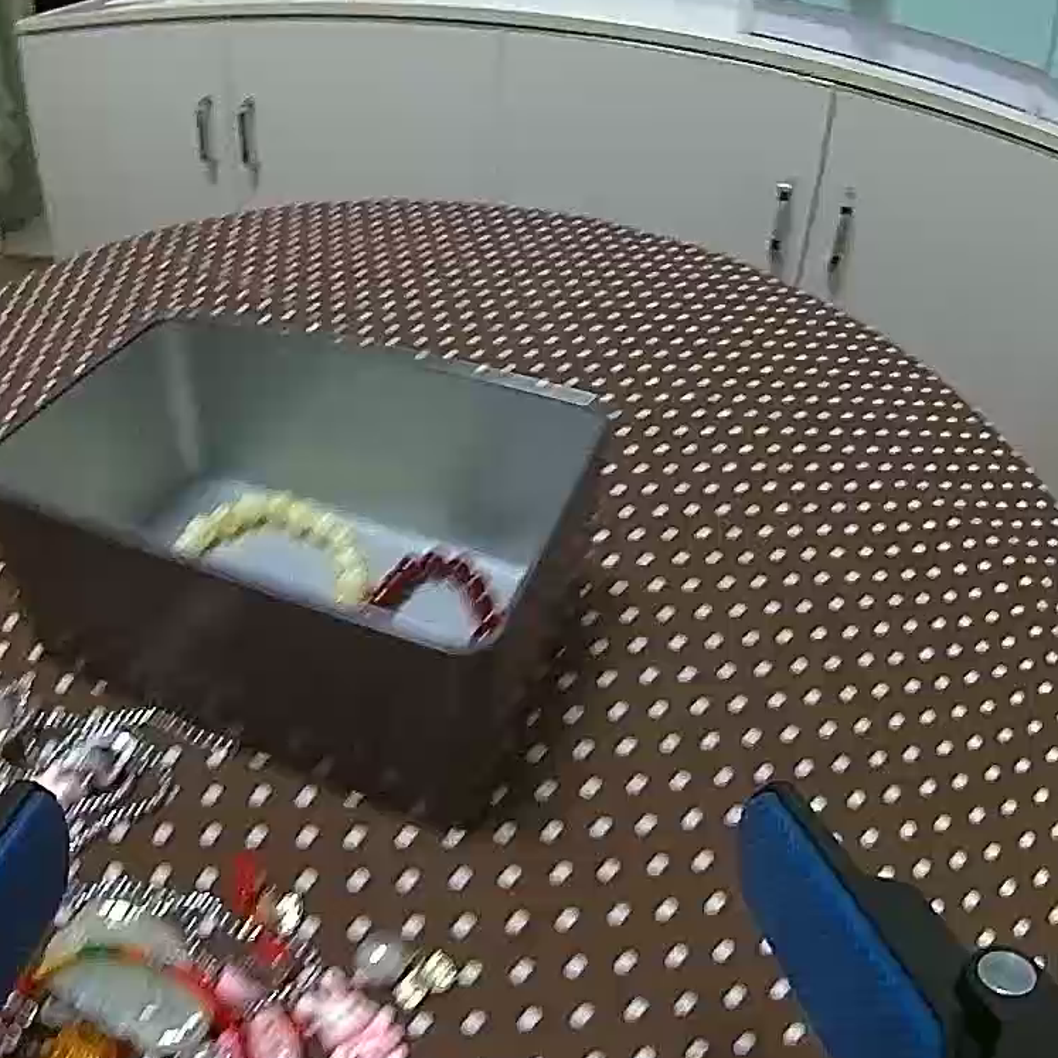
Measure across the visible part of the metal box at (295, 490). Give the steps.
True size ≈ 11.2 cm
Endpoints: (202, 722), (354, 345)
Apparent size = √((354 − 202)² + (722 − 345)²) = 406 px
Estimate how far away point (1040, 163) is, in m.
0.673
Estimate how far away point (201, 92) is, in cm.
104.9
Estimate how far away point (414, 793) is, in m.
0.197
